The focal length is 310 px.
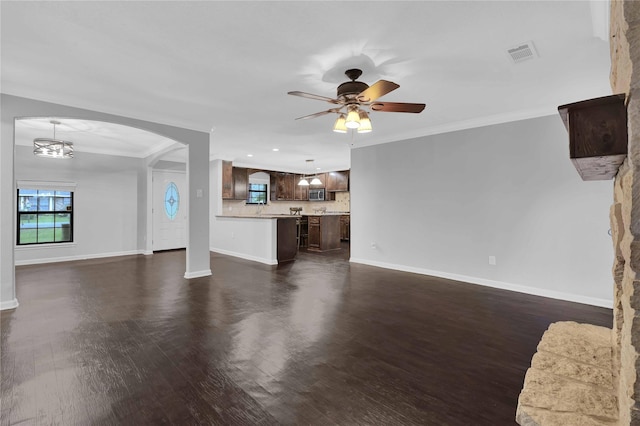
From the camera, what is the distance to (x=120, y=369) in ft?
7.23

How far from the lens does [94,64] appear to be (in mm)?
2887

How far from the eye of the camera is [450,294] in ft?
13.4

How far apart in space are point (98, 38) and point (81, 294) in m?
3.28

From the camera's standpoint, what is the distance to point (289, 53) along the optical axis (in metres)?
2.68

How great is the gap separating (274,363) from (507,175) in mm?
3979

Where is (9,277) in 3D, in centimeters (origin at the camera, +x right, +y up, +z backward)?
(-353, -73, -351)

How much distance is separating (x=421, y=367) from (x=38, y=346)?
10.1 feet

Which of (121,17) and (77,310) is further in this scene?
(77,310)

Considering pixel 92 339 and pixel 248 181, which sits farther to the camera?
pixel 248 181

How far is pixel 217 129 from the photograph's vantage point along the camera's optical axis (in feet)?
17.3

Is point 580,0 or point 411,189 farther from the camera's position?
point 411,189

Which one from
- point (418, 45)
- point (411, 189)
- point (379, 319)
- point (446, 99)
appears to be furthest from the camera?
point (411, 189)

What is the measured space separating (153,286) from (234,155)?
4.08 m

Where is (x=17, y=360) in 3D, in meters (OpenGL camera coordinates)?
(-2.28, -1.11, -2.33)

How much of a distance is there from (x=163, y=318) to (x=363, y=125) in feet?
9.40

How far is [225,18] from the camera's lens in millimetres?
2209

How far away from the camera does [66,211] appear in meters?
6.67

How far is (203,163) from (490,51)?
420cm

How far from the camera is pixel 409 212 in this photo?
17.8ft

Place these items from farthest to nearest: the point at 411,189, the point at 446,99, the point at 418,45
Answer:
the point at 411,189 → the point at 446,99 → the point at 418,45

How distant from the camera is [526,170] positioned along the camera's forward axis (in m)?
4.17

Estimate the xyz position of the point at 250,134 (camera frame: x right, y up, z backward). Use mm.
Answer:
(-1261, 1424, -5598)
